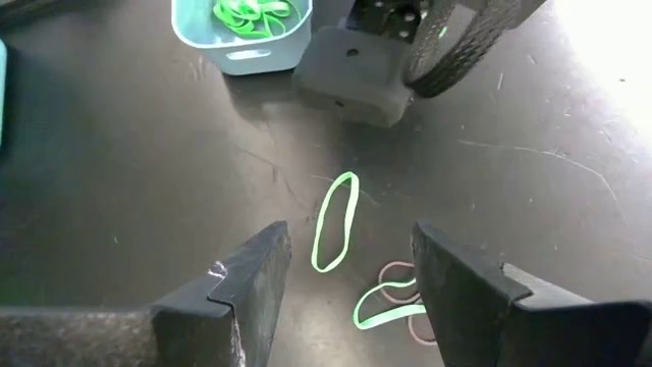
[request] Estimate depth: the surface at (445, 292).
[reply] 82 mm
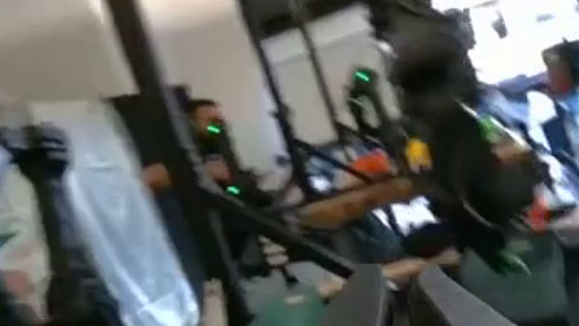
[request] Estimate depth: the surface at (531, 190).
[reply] 531 mm
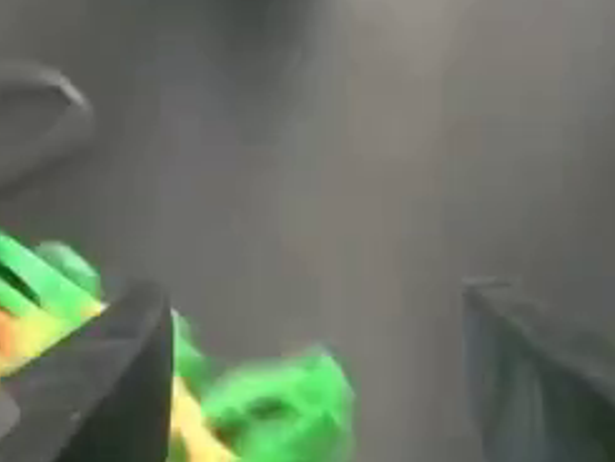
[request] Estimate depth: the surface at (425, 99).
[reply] 232 mm
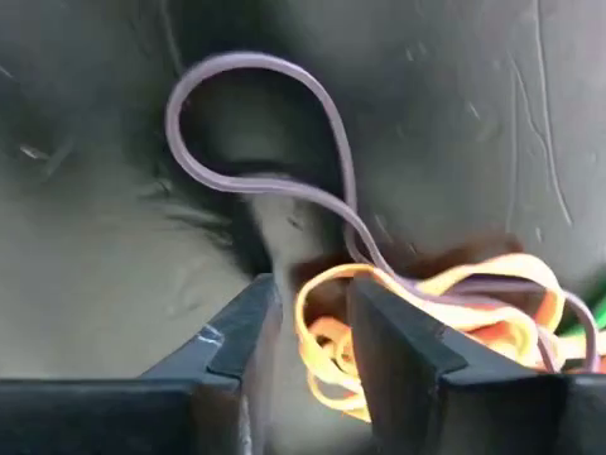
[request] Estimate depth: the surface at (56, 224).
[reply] 93 mm
